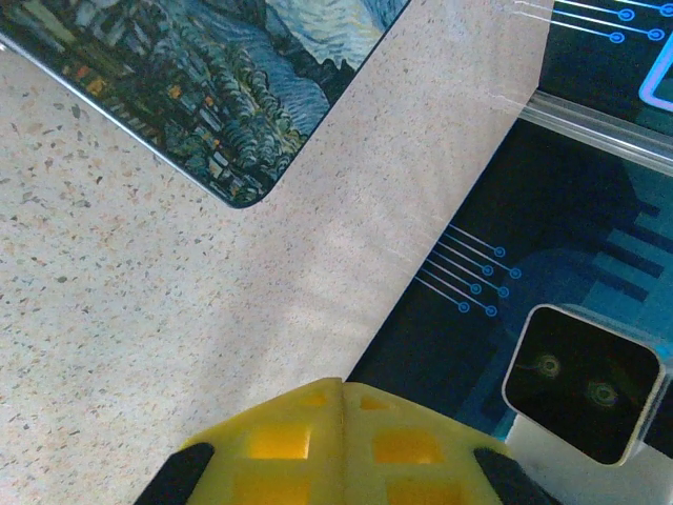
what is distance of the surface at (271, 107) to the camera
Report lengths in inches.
The camera is 4.7 inches from the surface at (271, 107).
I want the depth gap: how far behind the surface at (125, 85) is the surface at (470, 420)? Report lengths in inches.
I'd say 21.7 inches.
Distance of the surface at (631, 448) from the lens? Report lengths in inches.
About 4.8 inches from the camera.
